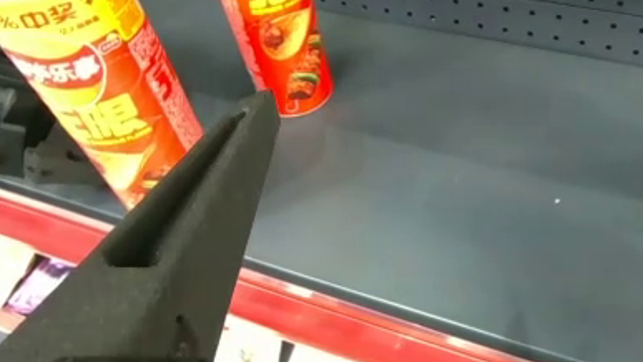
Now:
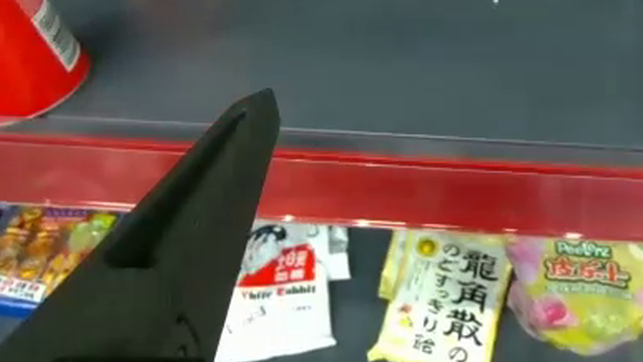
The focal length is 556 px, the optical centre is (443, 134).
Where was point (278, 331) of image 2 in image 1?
out of view
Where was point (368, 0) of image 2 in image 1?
[453, 176]
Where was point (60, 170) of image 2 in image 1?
hidden
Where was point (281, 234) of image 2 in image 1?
hidden
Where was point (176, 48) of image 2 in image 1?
[300, 196]
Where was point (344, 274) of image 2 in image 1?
hidden
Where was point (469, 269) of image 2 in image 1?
out of view
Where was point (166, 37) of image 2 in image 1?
[295, 182]
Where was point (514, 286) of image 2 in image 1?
out of view
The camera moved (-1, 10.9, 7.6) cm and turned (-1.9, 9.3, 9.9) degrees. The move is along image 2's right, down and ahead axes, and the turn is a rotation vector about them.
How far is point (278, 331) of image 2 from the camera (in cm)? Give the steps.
Match in image 1: out of view, so can't triangulate
Estimated depth ≈ 61.7 cm
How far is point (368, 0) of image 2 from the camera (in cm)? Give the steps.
Match in image 1: (453, 176)
Lens distortion: small
Without the rotation = (453, 176) rotated by (1.9, -9.3, -9.9) degrees = (368, 163)
Disparity in y = 163 − 0 = 163 px
Pixels from centre = 163 − 134 = 29 px
Depth = (focal length × move down − pixels from centre × move ahead) ÷ disparity = (556 × 10.9 − 29 × 7.6) ÷ 163 = (6060.4 − 220.4) ÷ 163 = 5840 ÷ 163 = 35.8 cm
